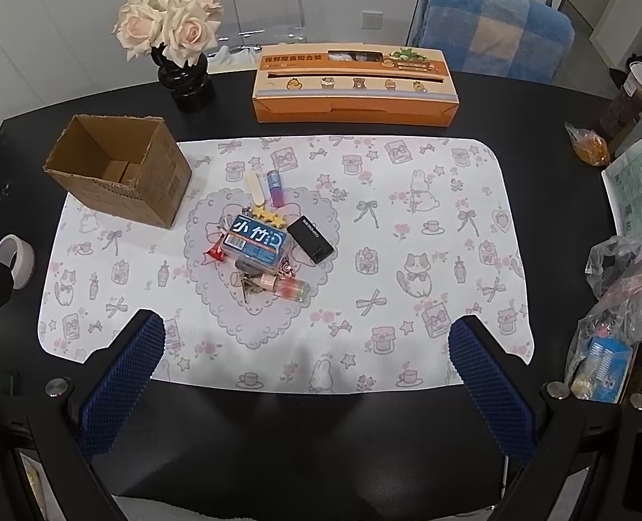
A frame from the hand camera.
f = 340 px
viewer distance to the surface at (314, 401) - 422 millimetres
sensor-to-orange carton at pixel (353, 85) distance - 491 millimetres
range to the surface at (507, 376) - 83 millimetres
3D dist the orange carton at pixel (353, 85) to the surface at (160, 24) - 314 millimetres
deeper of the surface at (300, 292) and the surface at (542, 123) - The surface at (542, 123)
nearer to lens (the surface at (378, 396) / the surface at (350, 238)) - The surface at (378, 396)
